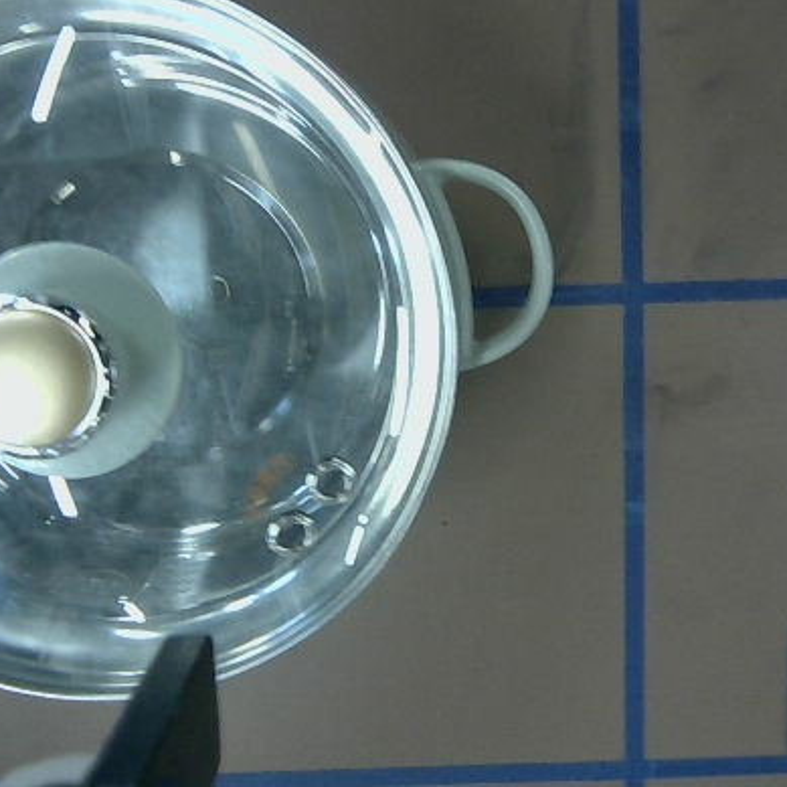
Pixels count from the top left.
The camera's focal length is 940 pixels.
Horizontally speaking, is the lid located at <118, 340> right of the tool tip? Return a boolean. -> false
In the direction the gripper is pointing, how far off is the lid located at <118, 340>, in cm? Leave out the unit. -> 10.6
